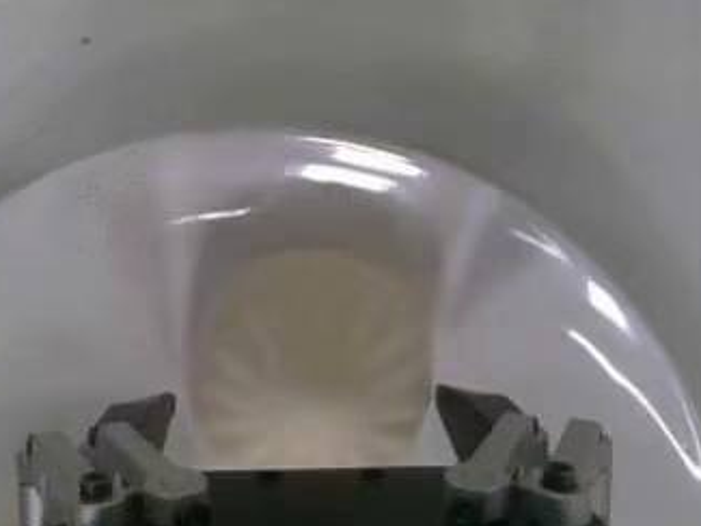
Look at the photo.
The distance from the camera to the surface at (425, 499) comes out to 17 centimetres.
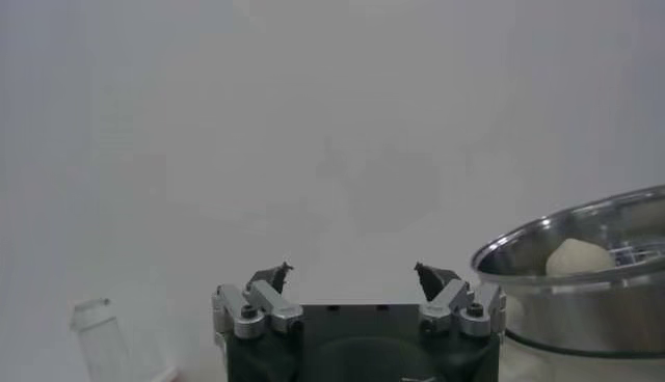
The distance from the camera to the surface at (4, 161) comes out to 65 centimetres.
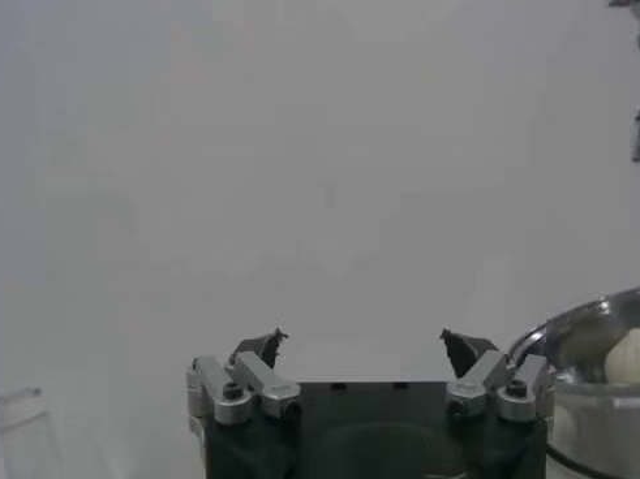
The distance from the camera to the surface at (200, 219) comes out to 68 centimetres.
